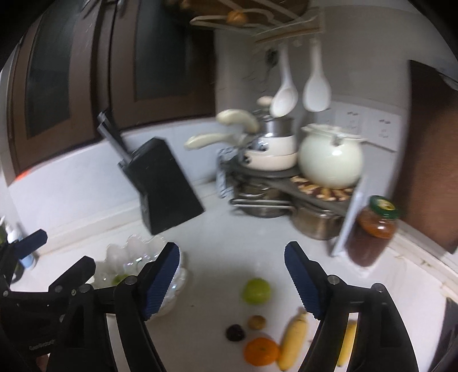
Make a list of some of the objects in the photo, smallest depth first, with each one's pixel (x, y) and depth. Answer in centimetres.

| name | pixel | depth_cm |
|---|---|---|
| dark purple fruit | [235, 332] | 20.0 |
| small brown fruit | [257, 322] | 21.3 |
| green lime | [118, 278] | 24.2 |
| green lime | [257, 291] | 24.7 |
| glass jar | [375, 225] | 25.2 |
| cream pot | [329, 156] | 30.9 |
| white scalloped bowl | [129, 259] | 31.0 |
| white spoon | [317, 96] | 31.8 |
| white spoon | [286, 99] | 36.6 |
| stainless steel pot | [316, 223] | 37.3 |
| stainless steel pot | [270, 126] | 39.4 |
| black knife block | [168, 200] | 41.4 |
| stainless steel pot | [261, 201] | 43.5 |

